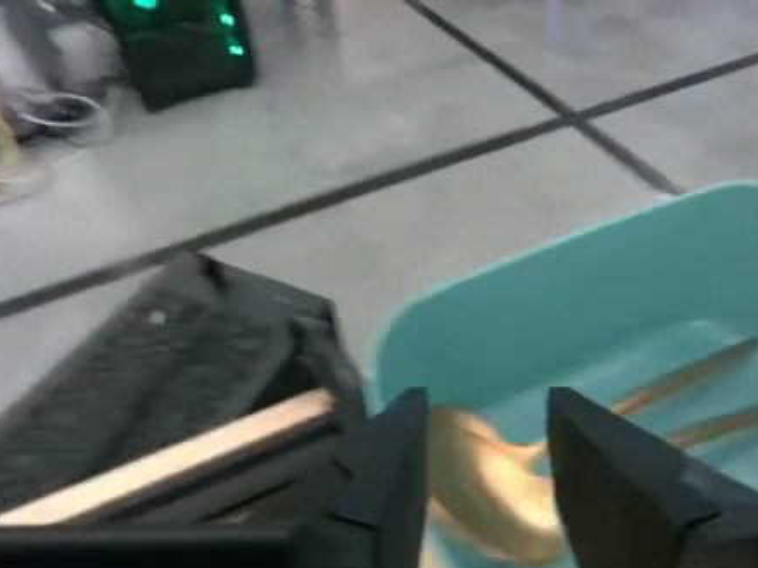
**Question:** Is the direct distance between the teal bin located at column 708, row 296 and the gripper's fingertips over 50 centimeters? (Y/N)
**Answer:** N

**Question:** Is the gripper aligned with the gold spoon located at column 487, row 492 to within 5 centimeters? (Y/N)
**Answer:** Y

**Question:** The gold spoon located at column 487, row 492 is fixed in place. Closer to the camera or farther from it: which way does the teal bin located at column 708, row 296 have to go to reach it?
**Answer:** closer

